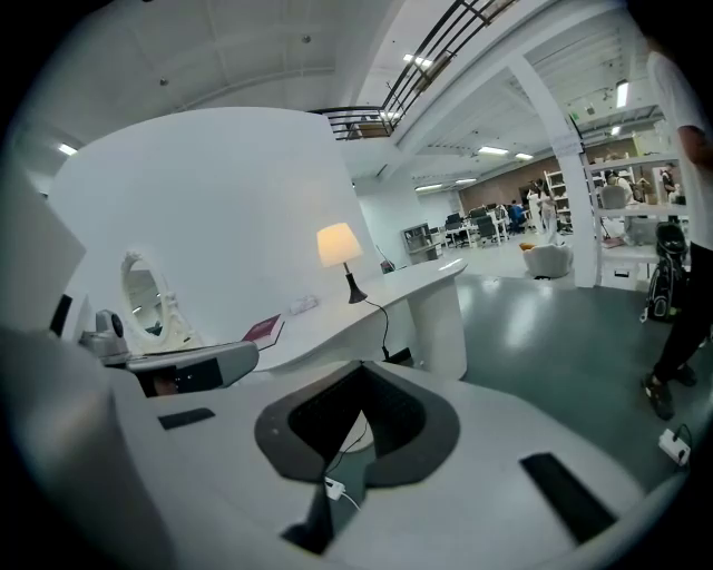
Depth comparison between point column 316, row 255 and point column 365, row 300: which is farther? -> point column 316, row 255
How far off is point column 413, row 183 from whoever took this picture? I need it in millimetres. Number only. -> 4336
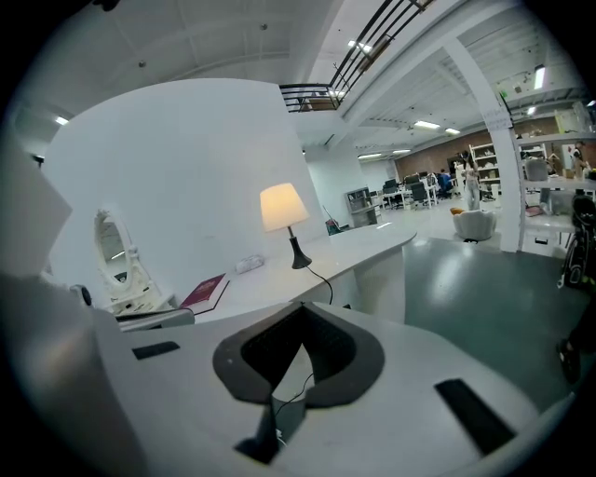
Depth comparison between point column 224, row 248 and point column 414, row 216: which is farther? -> point column 414, row 216
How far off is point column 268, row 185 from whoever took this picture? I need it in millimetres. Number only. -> 878
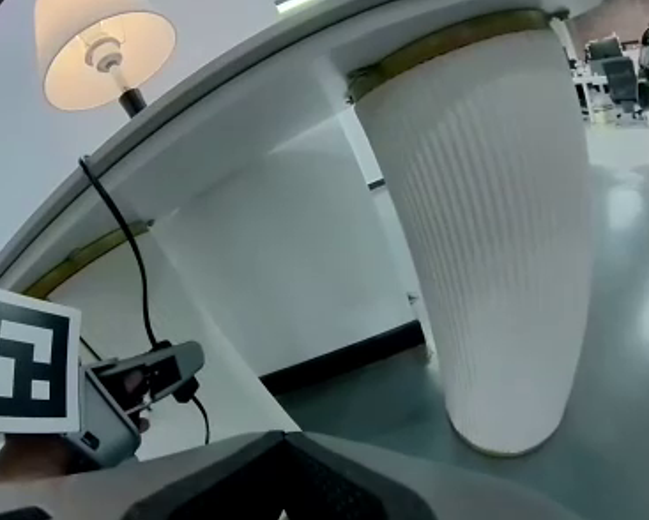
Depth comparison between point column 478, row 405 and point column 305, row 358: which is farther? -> point column 305, row 358
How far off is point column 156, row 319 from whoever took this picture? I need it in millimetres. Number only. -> 358
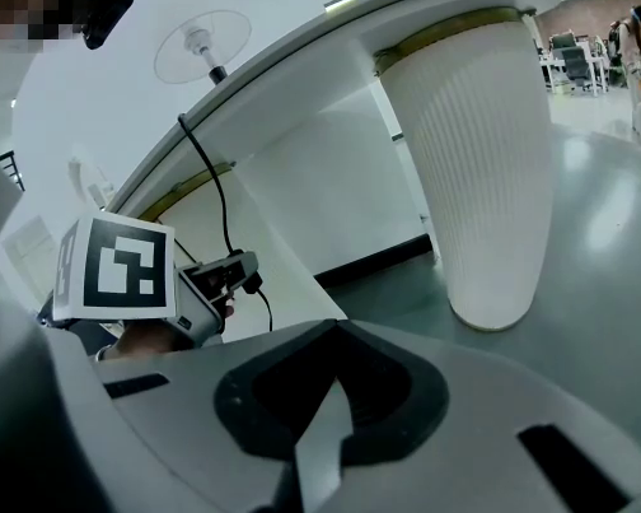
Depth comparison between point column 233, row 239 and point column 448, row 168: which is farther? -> point column 233, row 239
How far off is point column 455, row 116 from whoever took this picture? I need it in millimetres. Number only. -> 176
